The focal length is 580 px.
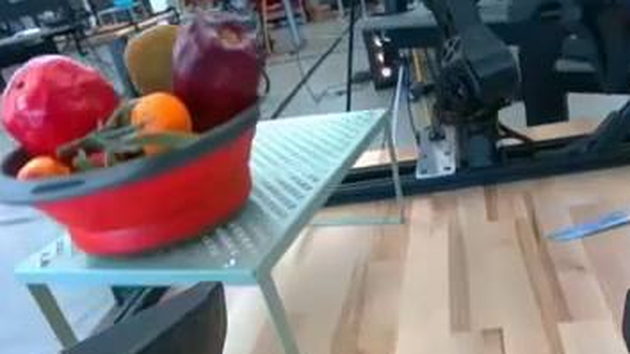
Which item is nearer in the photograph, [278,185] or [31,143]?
[31,143]

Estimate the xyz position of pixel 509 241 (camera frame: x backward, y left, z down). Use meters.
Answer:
(-0.570, -0.200, 0.065)

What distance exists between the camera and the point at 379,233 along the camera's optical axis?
2.135 ft

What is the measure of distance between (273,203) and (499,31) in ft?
2.117

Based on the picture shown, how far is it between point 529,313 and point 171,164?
0.306m

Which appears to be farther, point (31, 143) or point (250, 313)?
point (250, 313)

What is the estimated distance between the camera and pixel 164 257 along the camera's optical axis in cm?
40.7

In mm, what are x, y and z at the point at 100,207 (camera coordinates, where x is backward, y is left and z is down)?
(-374, 132, 19)

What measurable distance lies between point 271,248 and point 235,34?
5.93 inches

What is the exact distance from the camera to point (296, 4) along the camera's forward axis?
498.6 cm

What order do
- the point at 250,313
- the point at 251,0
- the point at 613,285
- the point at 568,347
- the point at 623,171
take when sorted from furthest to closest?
the point at 251,0
the point at 623,171
the point at 250,313
the point at 613,285
the point at 568,347

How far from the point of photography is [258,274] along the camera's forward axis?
1.221ft

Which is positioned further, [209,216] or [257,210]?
[257,210]

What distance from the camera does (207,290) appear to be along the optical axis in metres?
0.103

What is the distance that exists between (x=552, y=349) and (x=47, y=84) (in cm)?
41.3

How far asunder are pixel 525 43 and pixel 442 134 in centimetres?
27.4

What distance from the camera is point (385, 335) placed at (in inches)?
19.03

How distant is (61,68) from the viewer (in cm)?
43.7

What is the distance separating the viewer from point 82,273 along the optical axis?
1.259 ft

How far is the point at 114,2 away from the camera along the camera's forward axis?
4631mm

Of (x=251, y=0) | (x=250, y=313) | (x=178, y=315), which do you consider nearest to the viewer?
(x=178, y=315)

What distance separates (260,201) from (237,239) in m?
0.062

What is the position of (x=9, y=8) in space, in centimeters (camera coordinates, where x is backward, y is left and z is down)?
(-385.1, 188.9, -104.8)
